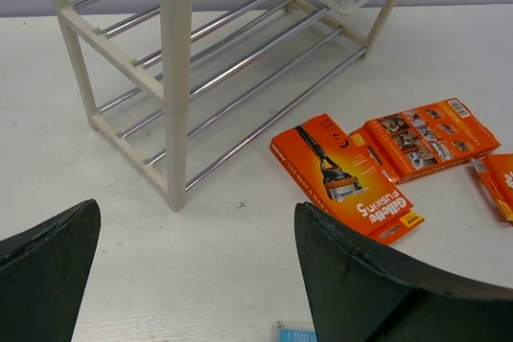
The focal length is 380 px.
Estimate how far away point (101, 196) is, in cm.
47.4
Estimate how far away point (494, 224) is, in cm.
49.1
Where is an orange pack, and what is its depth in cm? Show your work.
Location: (335, 171)
Edge pixels: (299, 127), (394, 241)
Span in the image = sqrt((394 - 299)^2 + (241 - 127)^2) = 148 px
True span: about 19.0 cm
Depth = focal length * true span / span in the image = 380 * 19.0 / 148 = 48.8 cm
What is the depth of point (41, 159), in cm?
50.0
